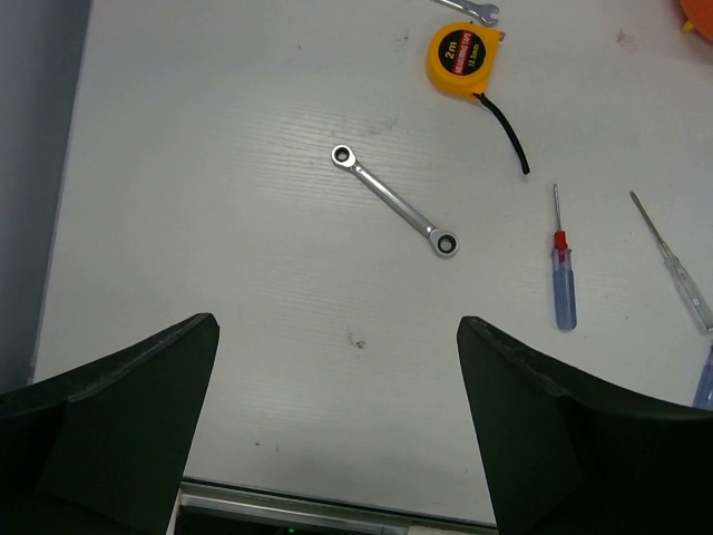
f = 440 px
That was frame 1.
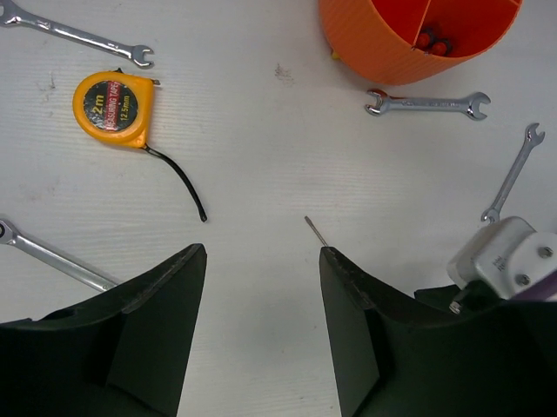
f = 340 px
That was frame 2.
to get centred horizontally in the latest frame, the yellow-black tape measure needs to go right.
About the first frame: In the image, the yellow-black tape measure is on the right.
